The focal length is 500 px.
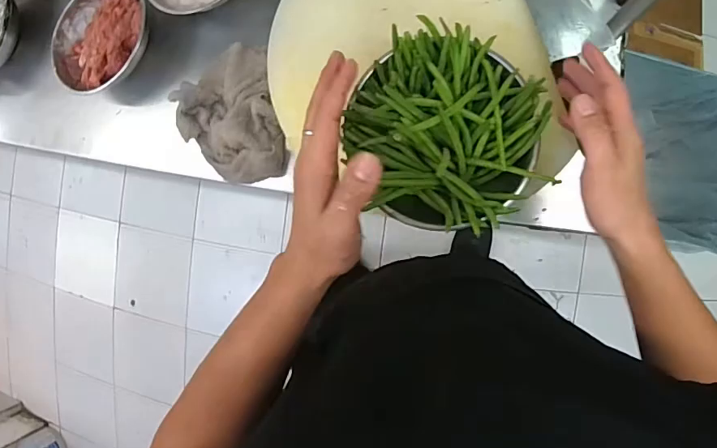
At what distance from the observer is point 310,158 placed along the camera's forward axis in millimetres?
368

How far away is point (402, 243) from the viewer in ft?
4.612

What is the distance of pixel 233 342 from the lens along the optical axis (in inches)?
15.77

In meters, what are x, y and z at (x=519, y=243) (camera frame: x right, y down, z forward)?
(0.472, 0.063, 1.420)

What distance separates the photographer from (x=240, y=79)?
61.2 cm

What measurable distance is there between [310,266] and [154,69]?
0.438 m

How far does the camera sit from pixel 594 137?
327 mm

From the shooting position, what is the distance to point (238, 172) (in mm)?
604

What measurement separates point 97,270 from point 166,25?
3.613 ft

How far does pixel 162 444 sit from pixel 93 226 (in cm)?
129.8

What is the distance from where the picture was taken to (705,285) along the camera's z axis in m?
1.276

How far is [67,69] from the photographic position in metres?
0.599

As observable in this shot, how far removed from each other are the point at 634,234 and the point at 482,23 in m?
0.279

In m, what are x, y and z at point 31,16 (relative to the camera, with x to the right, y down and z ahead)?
(-0.601, -0.344, 0.694)

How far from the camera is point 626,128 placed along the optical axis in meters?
0.334

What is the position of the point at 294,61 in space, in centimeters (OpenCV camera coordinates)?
(-7.1, -17.1, 51.2)

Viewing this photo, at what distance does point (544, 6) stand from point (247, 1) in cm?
40.0
